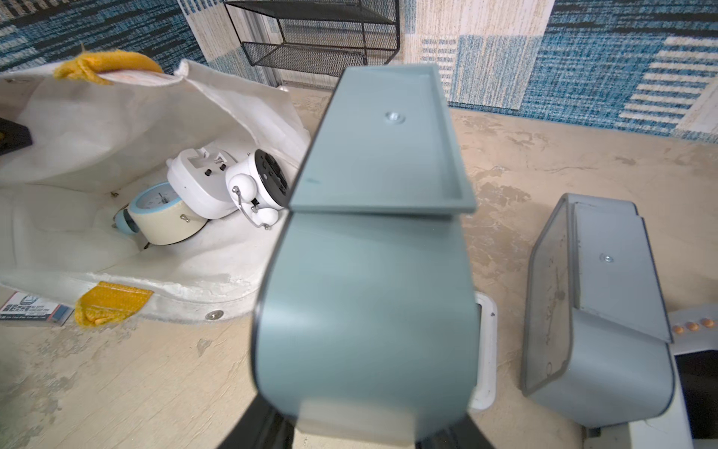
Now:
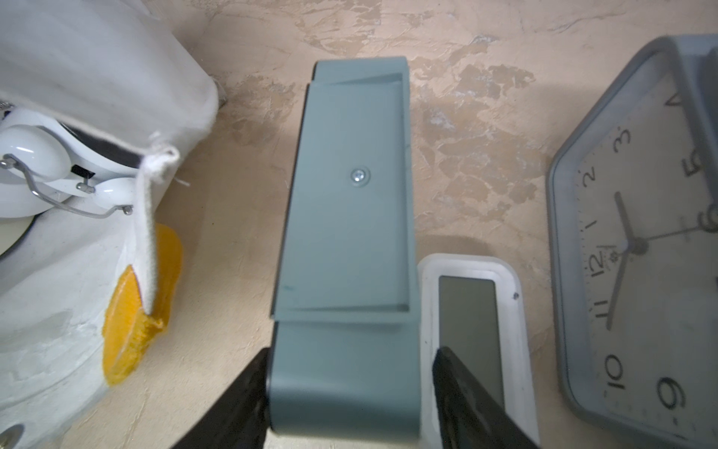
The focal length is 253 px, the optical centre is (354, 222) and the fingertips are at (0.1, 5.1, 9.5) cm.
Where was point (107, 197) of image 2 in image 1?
[261, 217]
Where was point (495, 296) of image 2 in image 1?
[481, 312]
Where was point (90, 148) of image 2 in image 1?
[265, 189]
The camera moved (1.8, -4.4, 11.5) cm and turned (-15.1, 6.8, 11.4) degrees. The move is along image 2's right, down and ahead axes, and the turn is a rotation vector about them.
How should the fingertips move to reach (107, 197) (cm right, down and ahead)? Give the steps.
In image 1: (261, 217)
Lens distortion: small
Corrected for the turn = (261, 217) rotated by (15.1, -6.8, -11.4) degrees = (216, 170)
Disparity in x = 216 - 107 = 109 px
Pixels from centre = 216 - 354 = -138 px
Depth = (focal length * move right - pixels from centre * move ahead) / disparity = (253 * 1.8 - (-138) * 11.5) / 109 = (455.4 - (-1587)) / 109 = 2042.4 / 109 = 18.7 cm
Right of the camera ≈ -18.4 cm
Down from the camera ≈ -1.7 cm
Offset = (right, down, depth) - fingertips = (-18.4, -1.7, 18.7) - (0.1, 5.1, 9.5) = (-18.5, -6.8, 9.2) cm
Between the fingers? no
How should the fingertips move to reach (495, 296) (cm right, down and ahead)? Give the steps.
In image 1: (481, 312)
Lens distortion: small
Corrected for the turn = (481, 312) rotated by (15.1, -6.8, -11.4) degrees = (448, 218)
Disparity in y = 218 - 296 = -78 px
Pixels from centre = 218 - 222 = -4 px
Depth = (focal length * move down - pixels from centre * move ahead) / disparity = (253 * (-4.4) - (-4) * 11.5) / (-78) = (-1113.2 - (-46)) / (-78) = -1067.2 / (-78) = 13.7 cm
Right of the camera ≈ 7.7 cm
Down from the camera ≈ 3.7 cm
Offset = (right, down, depth) - fingertips = (7.7, 3.7, 13.7) - (0.1, 5.1, 9.5) = (7.6, -1.4, 4.2) cm
Between the fingers? no
